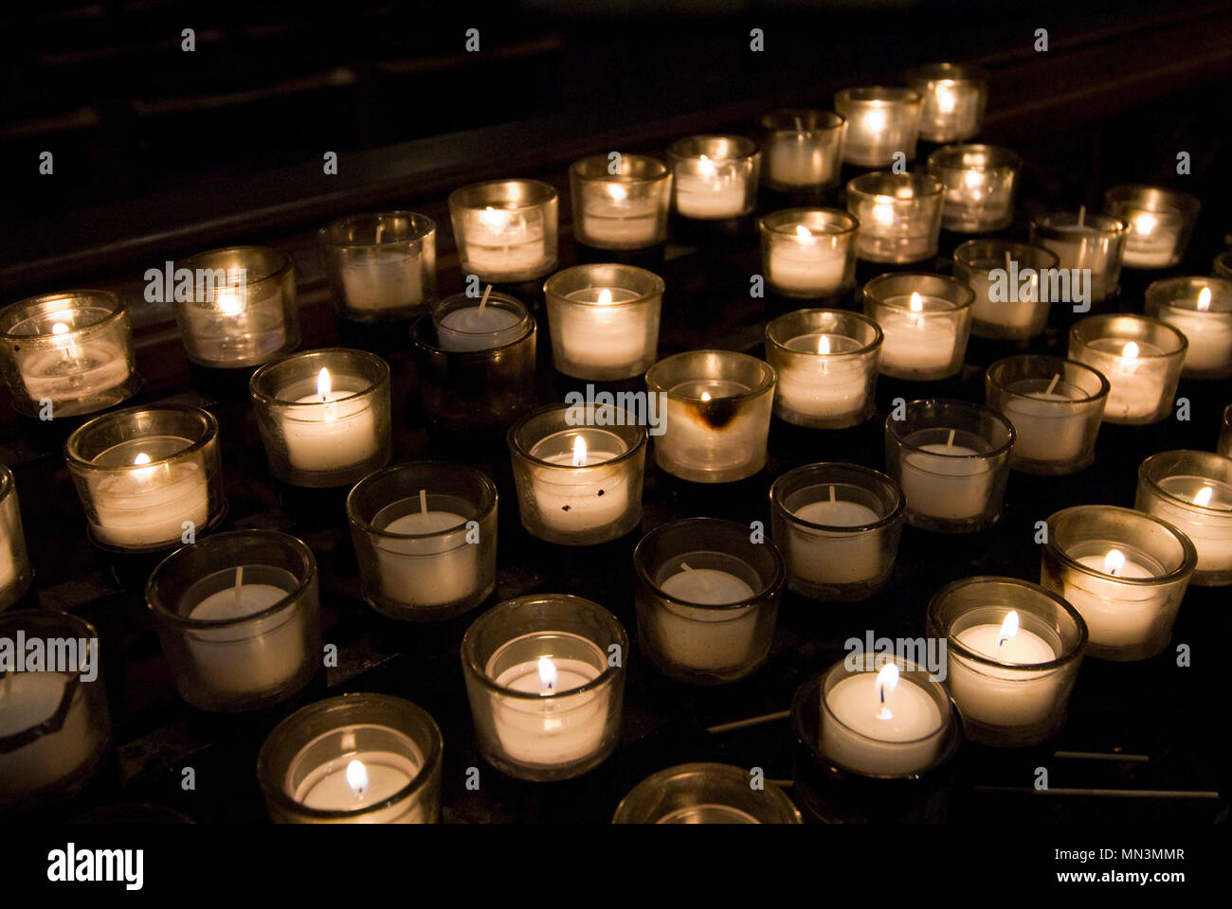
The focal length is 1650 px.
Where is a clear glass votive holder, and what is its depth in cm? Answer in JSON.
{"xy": [703, 797], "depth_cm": 54.0}
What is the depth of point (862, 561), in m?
0.638
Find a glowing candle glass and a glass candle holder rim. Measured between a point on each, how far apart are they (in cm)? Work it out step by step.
Glowing candle glass: pixel (353, 762), depth ≈ 54.2 cm
Glass candle holder rim: pixel (335, 704), depth ≈ 55.4 cm
Difference across the image ≈ 1.9 cm
Depth difference = 55.4 − 54.2 = 1.2 cm
Distance = √(difference across the image² + depth difference²) = √(1.9² + 1.2²) = 2.2 cm
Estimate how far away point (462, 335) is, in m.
0.699
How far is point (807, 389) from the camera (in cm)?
72.4
